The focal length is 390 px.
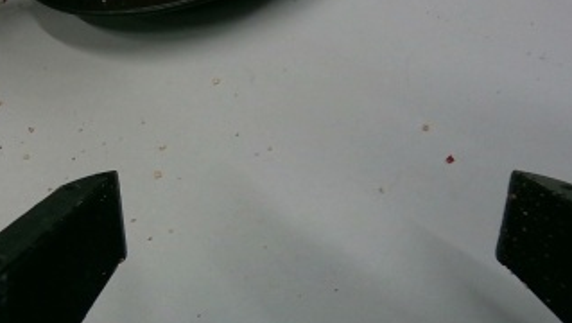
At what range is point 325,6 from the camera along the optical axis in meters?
0.20

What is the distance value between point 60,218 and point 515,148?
137mm

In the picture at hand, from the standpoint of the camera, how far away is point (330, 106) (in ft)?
0.52

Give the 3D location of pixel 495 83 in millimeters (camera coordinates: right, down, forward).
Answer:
(81, -30, 152)

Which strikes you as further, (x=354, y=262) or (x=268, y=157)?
(x=268, y=157)

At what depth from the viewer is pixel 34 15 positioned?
0.23m

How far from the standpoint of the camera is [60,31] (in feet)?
0.72

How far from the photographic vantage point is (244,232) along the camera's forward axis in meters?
0.13

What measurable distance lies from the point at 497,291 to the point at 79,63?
0.21 metres

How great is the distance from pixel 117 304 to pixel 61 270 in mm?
67

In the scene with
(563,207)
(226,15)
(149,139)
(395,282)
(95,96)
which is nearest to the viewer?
(563,207)

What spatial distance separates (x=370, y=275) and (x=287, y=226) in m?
0.03

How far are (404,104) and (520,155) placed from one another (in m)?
0.04

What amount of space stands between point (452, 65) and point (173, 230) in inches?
5.03

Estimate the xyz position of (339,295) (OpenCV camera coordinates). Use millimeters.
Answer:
(16, 39, 117)

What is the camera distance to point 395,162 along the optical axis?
0.456 ft

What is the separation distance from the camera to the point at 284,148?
0.491ft

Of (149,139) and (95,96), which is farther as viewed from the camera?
(95,96)

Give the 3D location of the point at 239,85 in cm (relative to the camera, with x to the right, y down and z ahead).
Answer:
(-2.1, -3.4, 17.2)

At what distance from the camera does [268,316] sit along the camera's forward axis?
11.6 centimetres

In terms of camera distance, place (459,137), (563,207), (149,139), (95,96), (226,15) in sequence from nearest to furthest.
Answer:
(563,207), (459,137), (149,139), (95,96), (226,15)

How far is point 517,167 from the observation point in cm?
13.1
